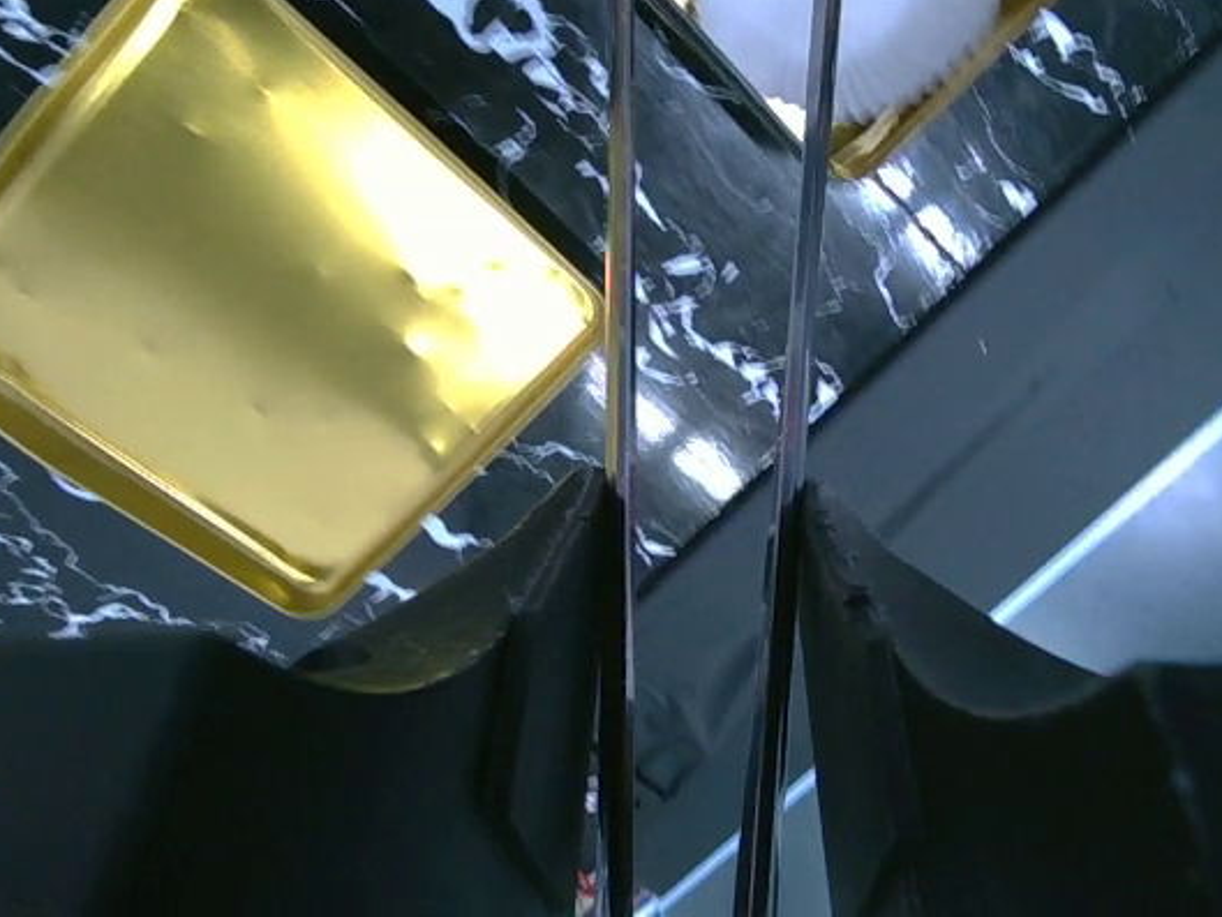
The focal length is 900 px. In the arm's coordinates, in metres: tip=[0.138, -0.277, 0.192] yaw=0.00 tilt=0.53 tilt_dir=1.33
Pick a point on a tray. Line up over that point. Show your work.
Tray: at (264, 317)
Where the gripper would land: (639, 249)
Gap right in the image: about -0.131 m
Gap up in the image: about -0.022 m
Image right, in the arm's axes = (cos(yaw), sin(yaw)) = (cos(0.00), sin(0.00)) = (1.000, 0.000)
Image up, in the arm's axes = (-sin(yaw), cos(yaw)) = (0.000, 1.000)
Move = gap right * image right + gap up * image up = -0.131 * (1.000, 0.000) + (-0.022) * (0.000, 1.000) = (-0.131, -0.022) m
Goal = tip + move = (0.138, -0.277) + (-0.131, -0.022) = (0.007, -0.299) m
Length of the move = sqrt((-0.131)^2 + (-0.022)^2) = 0.133 m
Lined up already (within 0.02 m)? 0.133 >= 0.02, so no
